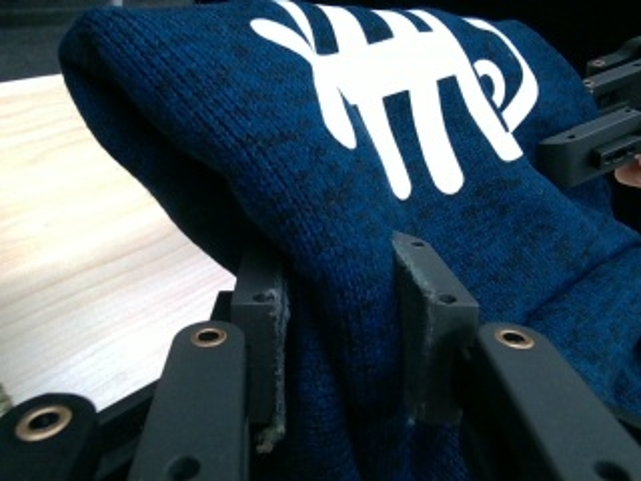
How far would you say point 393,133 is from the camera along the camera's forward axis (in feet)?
0.41

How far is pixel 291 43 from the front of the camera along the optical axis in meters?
0.10

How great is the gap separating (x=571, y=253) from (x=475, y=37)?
0.302 feet

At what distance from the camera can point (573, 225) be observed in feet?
0.58

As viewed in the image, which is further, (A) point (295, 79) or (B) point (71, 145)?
(B) point (71, 145)

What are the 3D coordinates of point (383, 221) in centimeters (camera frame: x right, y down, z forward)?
(1.4, -0.4, 9.7)

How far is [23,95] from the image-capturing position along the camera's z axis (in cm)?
39.1

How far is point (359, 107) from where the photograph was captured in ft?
0.38

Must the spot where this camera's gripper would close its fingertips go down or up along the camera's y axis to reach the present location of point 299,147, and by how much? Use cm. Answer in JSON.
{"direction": "up", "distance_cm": 2.6}

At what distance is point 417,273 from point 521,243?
9.0 centimetres

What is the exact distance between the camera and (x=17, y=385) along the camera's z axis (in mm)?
239

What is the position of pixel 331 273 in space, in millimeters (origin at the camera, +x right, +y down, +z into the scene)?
(2, 6, 83)

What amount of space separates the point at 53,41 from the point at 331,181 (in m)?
2.02

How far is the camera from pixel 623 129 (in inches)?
7.20

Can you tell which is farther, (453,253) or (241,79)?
(453,253)

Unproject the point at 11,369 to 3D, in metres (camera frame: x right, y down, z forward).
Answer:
(-0.181, 0.076, 0.243)

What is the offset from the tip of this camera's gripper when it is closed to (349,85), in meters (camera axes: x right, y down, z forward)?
(0.004, -0.048, 0.000)

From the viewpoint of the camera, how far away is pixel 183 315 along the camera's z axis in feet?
1.00

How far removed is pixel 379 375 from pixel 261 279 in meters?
0.03

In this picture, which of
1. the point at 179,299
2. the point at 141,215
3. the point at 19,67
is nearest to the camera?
the point at 179,299

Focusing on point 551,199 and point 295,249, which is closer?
point 295,249

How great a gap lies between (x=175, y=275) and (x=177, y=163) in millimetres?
245

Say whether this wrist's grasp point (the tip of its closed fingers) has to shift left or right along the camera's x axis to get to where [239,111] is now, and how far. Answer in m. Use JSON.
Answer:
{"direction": "left", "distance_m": 0.018}

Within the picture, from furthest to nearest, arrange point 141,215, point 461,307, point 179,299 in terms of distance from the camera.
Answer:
point 141,215
point 179,299
point 461,307

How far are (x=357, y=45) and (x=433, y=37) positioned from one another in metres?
0.04

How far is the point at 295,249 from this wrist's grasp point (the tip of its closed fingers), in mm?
33

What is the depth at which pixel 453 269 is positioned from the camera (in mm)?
130
